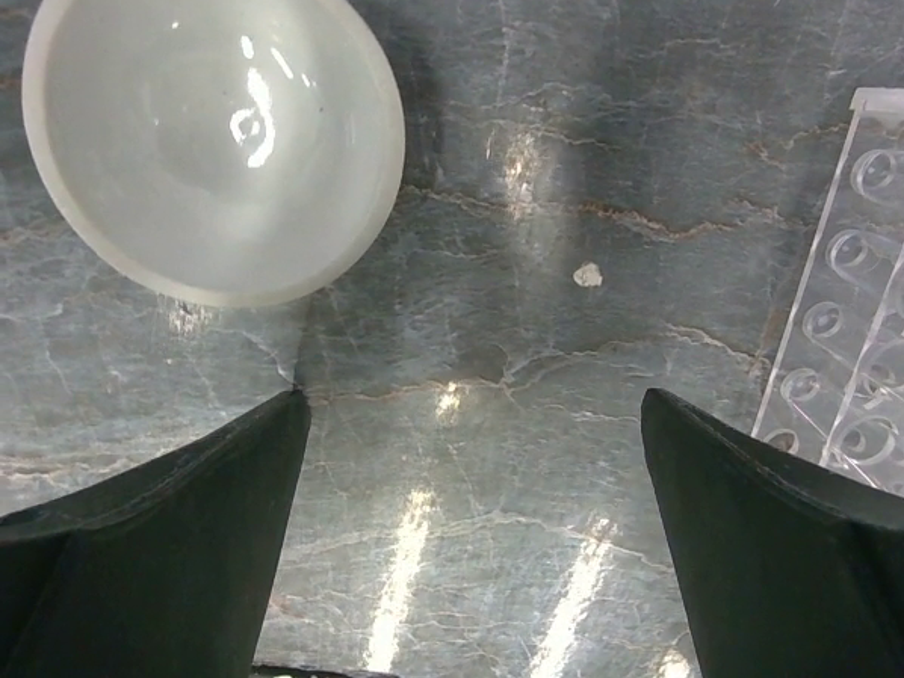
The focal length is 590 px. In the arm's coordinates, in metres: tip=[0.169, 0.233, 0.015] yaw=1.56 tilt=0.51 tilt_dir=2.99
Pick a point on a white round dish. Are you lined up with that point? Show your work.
White round dish: pixel (213, 114)
Spot straight below the gripper: (471, 389)
Offset right in the image ≈ -0.050 m
Offset up in the image ≈ 0.069 m
Image right, in the arm's axes = (cos(yaw), sin(yaw)) = (cos(1.56), sin(1.56)) = (0.011, 1.000)
Image up, in the arm's axes = (-sin(yaw), cos(yaw)) = (-1.000, 0.011)
Move = offset right · image right + offset up · image up = -0.050 · (0.011, 1.000) + 0.069 · (-1.000, 0.011) = (-0.070, -0.049) m
New position = tip + move = (0.169, 0.233) + (-0.070, -0.049) = (0.099, 0.184) m
Distance to move = √((-0.070)² + (-0.049)²) = 0.085 m
Lined up (within 0.02 m)? 0.085 ≥ 0.02, so no
